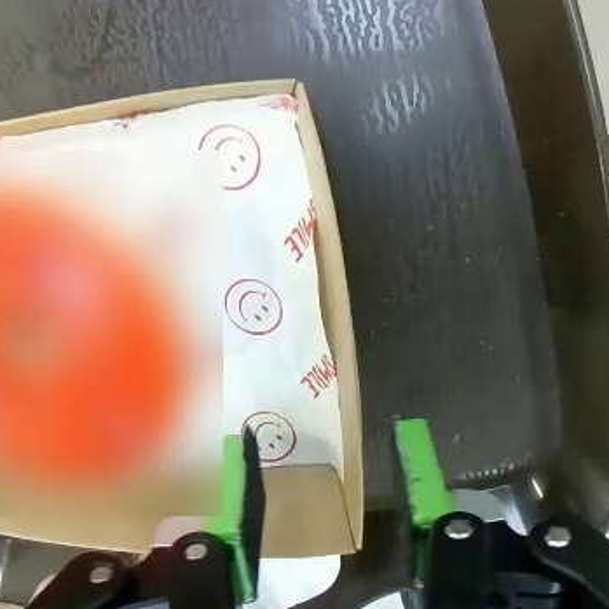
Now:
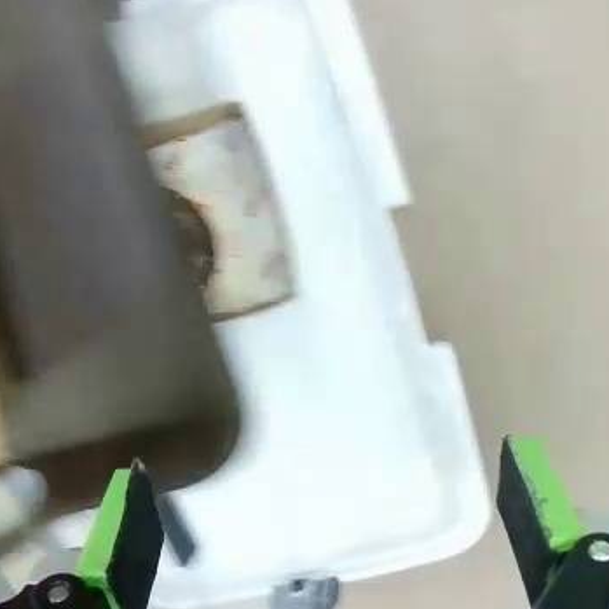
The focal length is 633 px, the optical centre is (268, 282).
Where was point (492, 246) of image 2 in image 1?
out of view
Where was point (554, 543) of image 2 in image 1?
on the gripper
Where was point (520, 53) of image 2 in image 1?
out of view
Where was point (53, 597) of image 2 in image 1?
on the gripper
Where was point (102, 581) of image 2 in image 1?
on the gripper
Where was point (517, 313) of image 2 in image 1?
out of view
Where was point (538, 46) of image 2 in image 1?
out of view
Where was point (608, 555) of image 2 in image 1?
on the gripper
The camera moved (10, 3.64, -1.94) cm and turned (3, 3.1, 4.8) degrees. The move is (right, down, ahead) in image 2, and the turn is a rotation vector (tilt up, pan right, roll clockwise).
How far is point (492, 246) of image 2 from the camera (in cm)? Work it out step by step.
Same point in image 1: out of view, so can't triangulate
Depth by eye ≈ 40.6 cm
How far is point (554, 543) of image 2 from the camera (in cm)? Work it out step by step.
Same point in image 1: it moves with the camera, so can't triangulate
Depth by eye ≈ 9.4 cm
